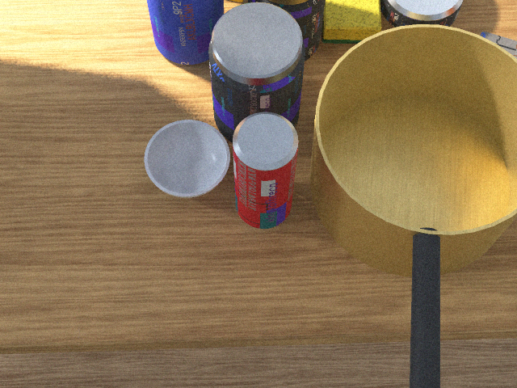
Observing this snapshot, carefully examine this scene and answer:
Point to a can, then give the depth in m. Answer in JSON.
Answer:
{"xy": [264, 169], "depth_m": 0.643}

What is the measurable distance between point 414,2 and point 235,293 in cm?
34.8

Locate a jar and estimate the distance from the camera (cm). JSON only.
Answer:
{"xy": [255, 65], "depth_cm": 68.3}

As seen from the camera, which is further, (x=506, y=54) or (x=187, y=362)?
(x=187, y=362)

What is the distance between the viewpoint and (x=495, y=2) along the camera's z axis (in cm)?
87.1

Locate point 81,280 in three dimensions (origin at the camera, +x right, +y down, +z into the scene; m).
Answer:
(-0.162, 0.078, 0.741)

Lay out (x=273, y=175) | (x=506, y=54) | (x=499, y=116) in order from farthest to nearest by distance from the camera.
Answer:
(x=499, y=116)
(x=506, y=54)
(x=273, y=175)

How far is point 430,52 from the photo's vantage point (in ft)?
2.47

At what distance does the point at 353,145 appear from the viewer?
2.609 ft

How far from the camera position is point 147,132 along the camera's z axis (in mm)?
804

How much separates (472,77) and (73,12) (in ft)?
1.37

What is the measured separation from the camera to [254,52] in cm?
68.8

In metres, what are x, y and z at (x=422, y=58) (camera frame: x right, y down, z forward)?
(0.154, -0.127, 0.761)

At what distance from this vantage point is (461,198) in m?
0.77

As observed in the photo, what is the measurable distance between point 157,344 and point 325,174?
0.713 feet

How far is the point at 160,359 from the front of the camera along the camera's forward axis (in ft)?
5.24

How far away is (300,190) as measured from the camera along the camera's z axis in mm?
780

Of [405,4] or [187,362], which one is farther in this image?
[187,362]

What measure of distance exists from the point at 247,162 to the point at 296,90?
4.51 inches
